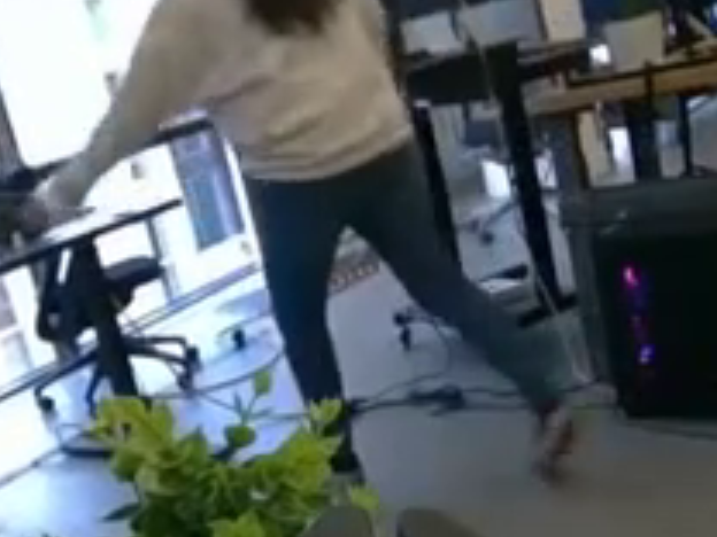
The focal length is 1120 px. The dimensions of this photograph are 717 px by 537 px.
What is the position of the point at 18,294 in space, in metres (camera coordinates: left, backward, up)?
(1.151, -3.715, -0.089)

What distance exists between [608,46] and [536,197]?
0.63 meters

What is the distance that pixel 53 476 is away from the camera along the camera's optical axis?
137.78 inches

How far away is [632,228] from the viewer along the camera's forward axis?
294.4cm

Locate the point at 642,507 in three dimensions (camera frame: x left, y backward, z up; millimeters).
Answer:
(-635, -2510, -541)

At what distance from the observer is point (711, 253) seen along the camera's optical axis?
280.3 centimetres

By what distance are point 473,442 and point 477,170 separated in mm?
1813

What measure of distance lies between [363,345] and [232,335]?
66.5 centimetres

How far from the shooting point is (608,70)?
125.68 inches

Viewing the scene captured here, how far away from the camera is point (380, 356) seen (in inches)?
161.25

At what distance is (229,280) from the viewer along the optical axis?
4.95 meters

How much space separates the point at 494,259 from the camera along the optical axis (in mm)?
4444

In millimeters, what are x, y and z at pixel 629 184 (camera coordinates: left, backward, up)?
(-721, -3073, 221)

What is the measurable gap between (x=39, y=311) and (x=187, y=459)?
11.303 feet

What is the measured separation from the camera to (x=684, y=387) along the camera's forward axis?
2932mm

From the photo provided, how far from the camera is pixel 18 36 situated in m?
4.43
